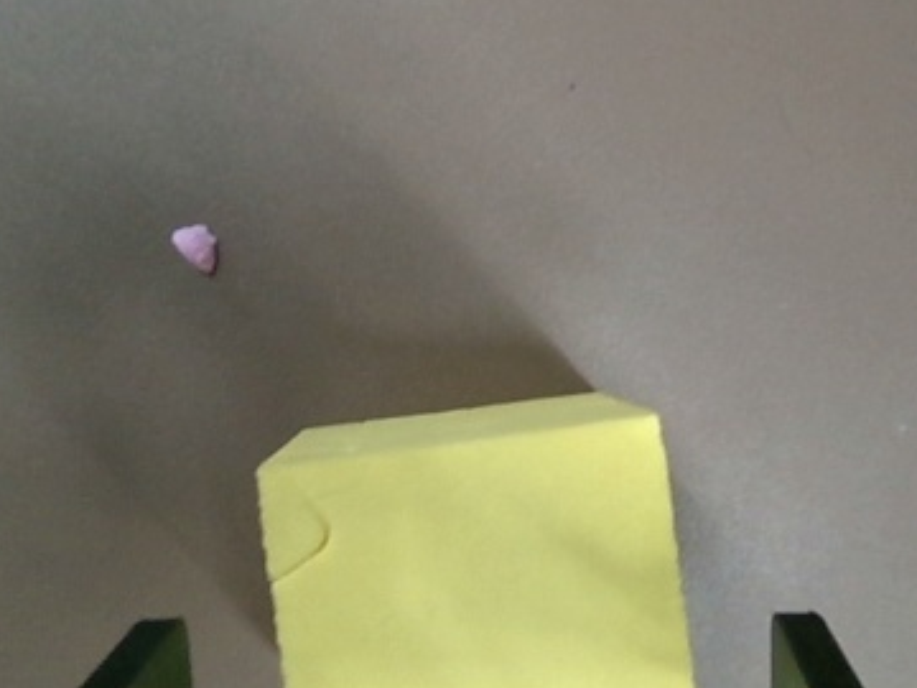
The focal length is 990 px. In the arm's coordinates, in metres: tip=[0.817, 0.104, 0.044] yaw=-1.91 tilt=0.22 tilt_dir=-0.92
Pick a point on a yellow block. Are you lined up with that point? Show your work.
Yellow block: at (480, 653)
Going straight down, the gripper lands at: (483, 628)
Gap right in the image ≈ -0.001 m
Gap up in the image ≈ -0.001 m
Image right, in the arm's axes = (cos(yaw), sin(yaw)) = (cos(-1.91), sin(-1.91)) = (-0.333, -0.943)
Image up, in the arm's axes = (-sin(yaw), cos(yaw)) = (0.943, -0.333)
Move = gap right × image right + gap up × image up = -0.001 × (-0.333, -0.943) + (-0.001) × (0.943, -0.333) = (-0.001, 0.001) m
New position = tip + move = (0.817, 0.104) + (-0.001, 0.001) = (0.816, 0.105) m
Length of the move = √((-0.001)² + 0.001²) = 0.001 m
Lined up (within 0.02 m)? 0.001 < 0.02, so yes
